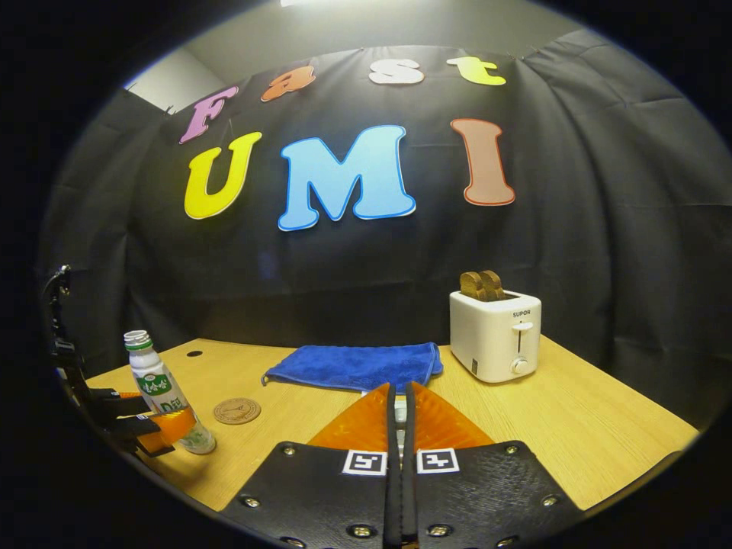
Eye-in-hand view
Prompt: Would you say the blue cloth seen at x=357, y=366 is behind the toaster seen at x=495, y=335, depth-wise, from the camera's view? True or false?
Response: True

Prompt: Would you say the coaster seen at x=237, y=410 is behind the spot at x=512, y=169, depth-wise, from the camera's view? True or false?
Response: False

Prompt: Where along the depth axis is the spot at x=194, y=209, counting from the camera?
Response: It's about 65.9 cm away.

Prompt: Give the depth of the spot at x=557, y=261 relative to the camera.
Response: Depth: 51.4 cm.

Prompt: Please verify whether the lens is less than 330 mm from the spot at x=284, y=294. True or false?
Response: False

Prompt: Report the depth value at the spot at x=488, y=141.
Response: Roughly 55.1 cm.

